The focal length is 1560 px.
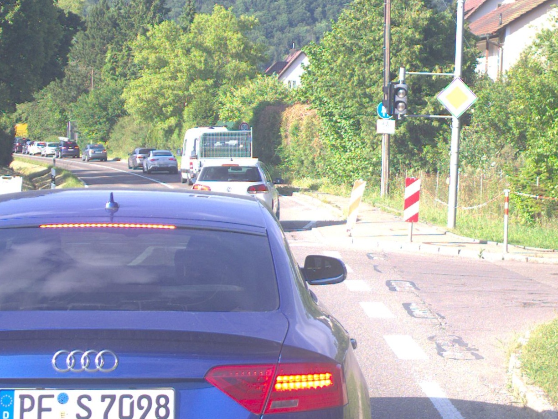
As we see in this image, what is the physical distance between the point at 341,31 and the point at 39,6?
2252cm

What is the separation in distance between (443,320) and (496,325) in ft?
1.75

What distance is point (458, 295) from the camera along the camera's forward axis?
17.7m

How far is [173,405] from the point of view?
4.66m

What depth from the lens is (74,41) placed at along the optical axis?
242ft

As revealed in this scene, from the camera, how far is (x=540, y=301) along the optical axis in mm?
17670

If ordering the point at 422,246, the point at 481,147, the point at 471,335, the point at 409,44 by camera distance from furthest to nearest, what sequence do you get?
the point at 409,44 > the point at 481,147 > the point at 422,246 > the point at 471,335

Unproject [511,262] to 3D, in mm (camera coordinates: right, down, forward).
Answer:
(3691, 838, 24787)

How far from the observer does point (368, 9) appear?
54397 mm

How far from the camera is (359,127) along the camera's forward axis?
191ft

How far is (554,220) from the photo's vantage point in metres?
34.6

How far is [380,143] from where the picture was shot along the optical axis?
5637cm

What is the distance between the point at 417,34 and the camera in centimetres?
5238

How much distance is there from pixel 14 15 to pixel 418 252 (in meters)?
46.8

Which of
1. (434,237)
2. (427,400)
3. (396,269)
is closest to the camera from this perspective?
(427,400)

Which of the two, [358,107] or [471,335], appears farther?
[358,107]

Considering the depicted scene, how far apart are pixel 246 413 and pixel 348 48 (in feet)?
165

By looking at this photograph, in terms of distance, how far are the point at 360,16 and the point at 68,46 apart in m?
23.4

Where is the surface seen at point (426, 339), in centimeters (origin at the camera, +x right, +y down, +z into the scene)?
(126, 110, 1326)

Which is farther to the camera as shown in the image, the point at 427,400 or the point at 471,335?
the point at 471,335

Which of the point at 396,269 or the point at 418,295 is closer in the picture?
the point at 418,295

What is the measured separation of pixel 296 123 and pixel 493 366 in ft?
219

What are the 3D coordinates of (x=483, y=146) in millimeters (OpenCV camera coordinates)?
(5899, -1809, 44985)
